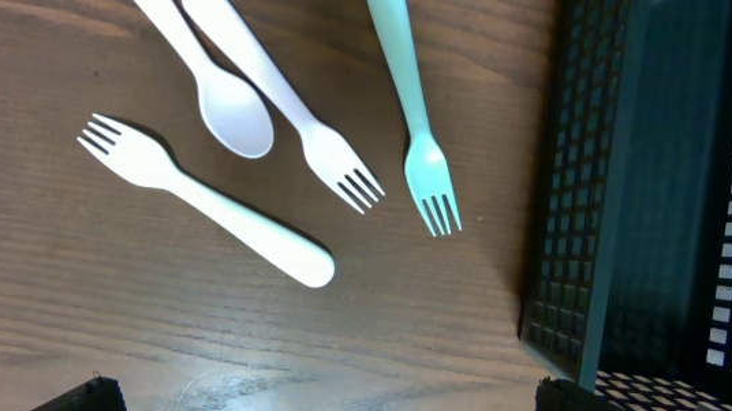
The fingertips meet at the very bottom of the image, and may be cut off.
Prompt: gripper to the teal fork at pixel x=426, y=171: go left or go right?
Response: right

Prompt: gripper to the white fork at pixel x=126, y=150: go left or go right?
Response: left

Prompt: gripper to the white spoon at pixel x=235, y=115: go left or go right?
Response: left

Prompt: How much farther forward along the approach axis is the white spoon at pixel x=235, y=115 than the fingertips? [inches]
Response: roughly 7.2 in

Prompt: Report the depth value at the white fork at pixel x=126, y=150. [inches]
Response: roughly 9.6 in

